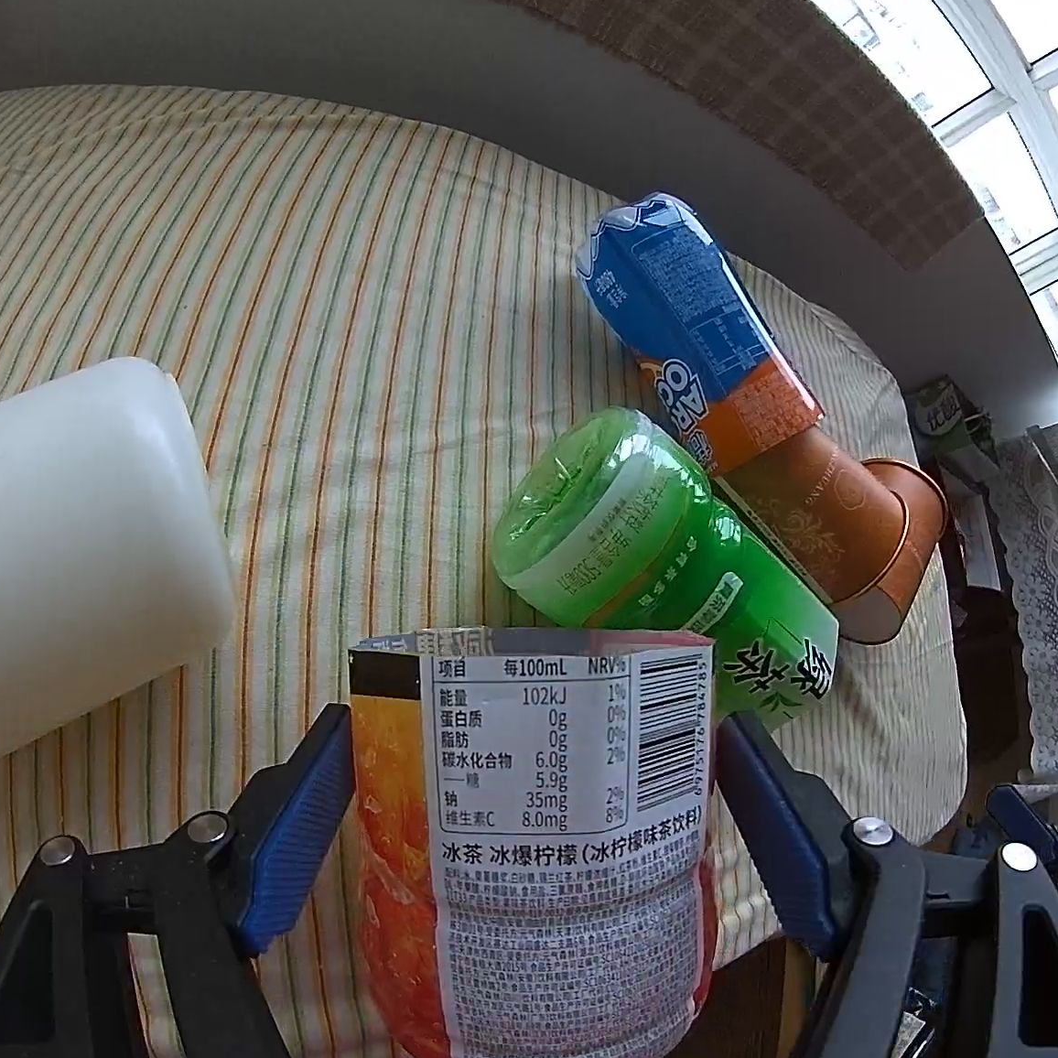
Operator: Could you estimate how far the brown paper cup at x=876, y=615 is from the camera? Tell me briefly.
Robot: The brown paper cup at x=876, y=615 sits about 245 mm away.
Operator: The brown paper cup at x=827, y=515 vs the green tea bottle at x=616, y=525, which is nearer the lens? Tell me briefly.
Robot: the green tea bottle
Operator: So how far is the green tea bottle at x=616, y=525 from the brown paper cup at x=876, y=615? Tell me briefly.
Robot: Roughly 187 mm in a straight line.
